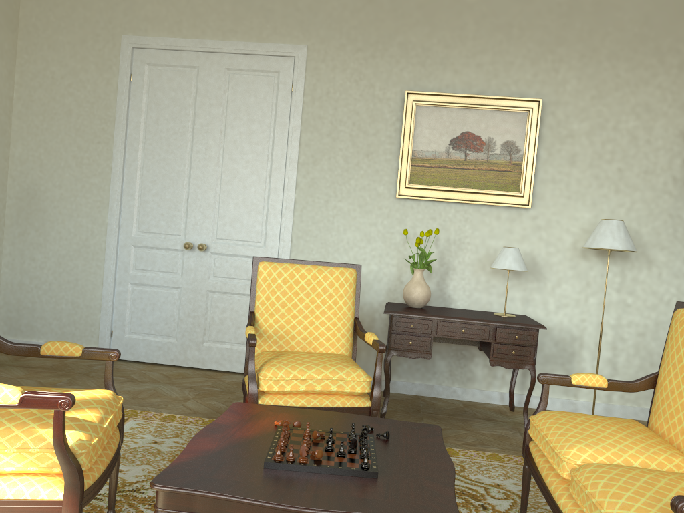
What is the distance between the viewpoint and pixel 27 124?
17.1ft

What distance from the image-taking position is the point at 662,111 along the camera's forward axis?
468cm

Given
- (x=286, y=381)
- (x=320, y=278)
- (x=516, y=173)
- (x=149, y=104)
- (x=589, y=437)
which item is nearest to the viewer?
(x=589, y=437)

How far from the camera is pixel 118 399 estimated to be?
2.32 m

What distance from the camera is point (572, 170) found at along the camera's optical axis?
476 centimetres

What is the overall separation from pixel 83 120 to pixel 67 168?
0.44m

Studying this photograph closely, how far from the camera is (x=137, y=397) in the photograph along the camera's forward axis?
13.7 ft

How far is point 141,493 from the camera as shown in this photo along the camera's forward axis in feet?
8.81

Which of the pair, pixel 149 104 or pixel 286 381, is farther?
pixel 149 104

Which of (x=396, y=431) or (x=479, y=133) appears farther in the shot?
(x=479, y=133)

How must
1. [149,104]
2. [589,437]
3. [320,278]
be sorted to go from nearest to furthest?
[589,437] < [320,278] < [149,104]

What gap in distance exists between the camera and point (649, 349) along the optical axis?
4732mm

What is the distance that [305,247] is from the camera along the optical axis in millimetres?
4990

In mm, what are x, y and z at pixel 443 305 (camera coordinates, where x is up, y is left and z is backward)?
(-405, -840, -4885)

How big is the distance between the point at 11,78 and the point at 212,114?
5.97 ft

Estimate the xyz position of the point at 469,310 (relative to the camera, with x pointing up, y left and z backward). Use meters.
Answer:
(-0.42, -0.99, -4.57)

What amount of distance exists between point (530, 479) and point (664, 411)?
2.13 feet

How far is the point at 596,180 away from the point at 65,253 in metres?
4.53

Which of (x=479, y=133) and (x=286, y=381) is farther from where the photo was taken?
(x=479, y=133)

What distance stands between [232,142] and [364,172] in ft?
3.80

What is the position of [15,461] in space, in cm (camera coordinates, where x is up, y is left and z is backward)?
(-62, 98, -179)

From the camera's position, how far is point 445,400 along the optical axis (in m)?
4.82

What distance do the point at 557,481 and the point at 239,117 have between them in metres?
3.88
